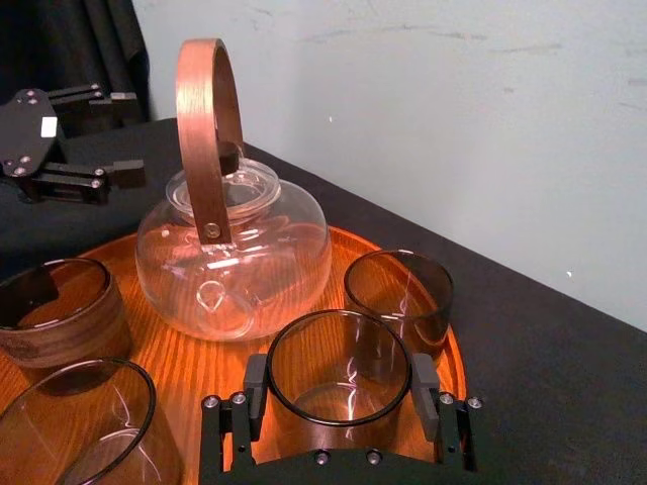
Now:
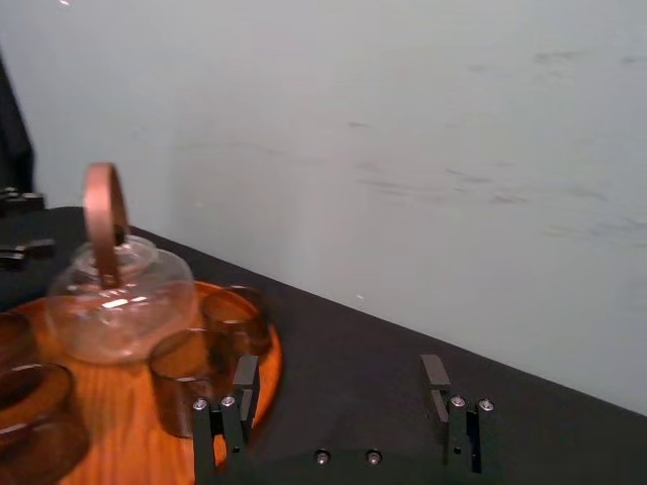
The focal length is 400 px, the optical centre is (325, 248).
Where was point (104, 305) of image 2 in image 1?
[208, 265]
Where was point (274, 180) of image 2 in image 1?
[450, 81]
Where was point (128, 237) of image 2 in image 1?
[242, 162]
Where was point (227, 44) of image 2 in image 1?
out of view
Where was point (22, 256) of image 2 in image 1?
[101, 183]
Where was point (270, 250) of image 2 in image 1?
[427, 186]
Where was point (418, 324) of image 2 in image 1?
out of view
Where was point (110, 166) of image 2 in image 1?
[215, 43]
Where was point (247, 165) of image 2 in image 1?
[407, 57]
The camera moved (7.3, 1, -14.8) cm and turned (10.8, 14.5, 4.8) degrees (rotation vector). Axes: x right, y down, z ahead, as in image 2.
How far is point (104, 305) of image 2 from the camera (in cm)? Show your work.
In image 1: (208, 265)
Lens distortion: small
With the camera's turn undone = (208, 265) rotated by (-10.8, -14.5, -4.8) degrees = (86, 365)
Parallax in y = 365 - 305 = 60 px
Pixels from centre = 365 - 248 = 117 px
Depth = (focal length · move down - pixels from centre · move ahead) / parallax = (400 · 1 - 117 · (-14.8)) / 60 = (400 - (-1731.6)) / 60 = 2131.6 / 60 = 35.5 cm
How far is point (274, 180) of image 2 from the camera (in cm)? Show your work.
In image 1: (450, 81)
Lens distortion: small
With the camera's turn undone = (450, 81) rotated by (-10.8, -14.5, -4.8) degrees = (331, 164)
Parallax in x = 331 - 274 = 57 px
Pixels from centre = 331 - 325 = 6 px
Depth = (focal length · move right - pixels from centre · move ahead) / parallax = (400 · 7.3 - 6 · (-14.8)) / 57 = (2920 - (-88.8)) / 57 = 3008.8 / 57 = 52.8 cm
